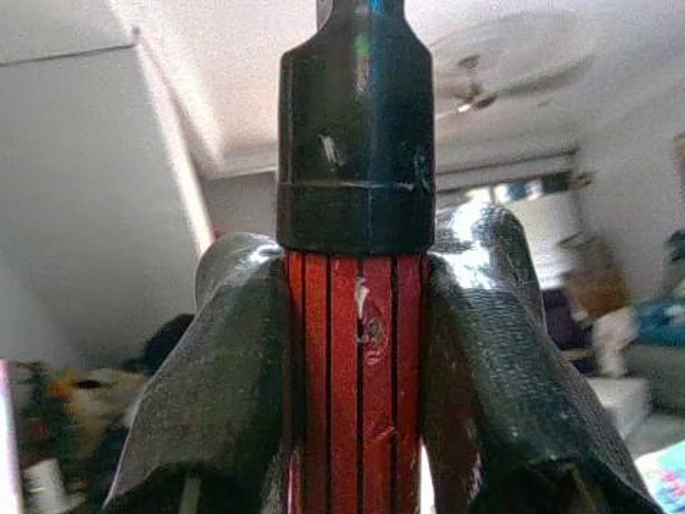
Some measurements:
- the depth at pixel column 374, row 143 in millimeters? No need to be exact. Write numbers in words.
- Seventy-five millimetres
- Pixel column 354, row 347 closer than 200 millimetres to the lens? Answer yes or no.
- Yes
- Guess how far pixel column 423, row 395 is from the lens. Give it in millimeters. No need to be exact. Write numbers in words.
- Eighty-two millimetres
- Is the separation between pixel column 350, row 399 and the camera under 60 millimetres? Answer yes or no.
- No
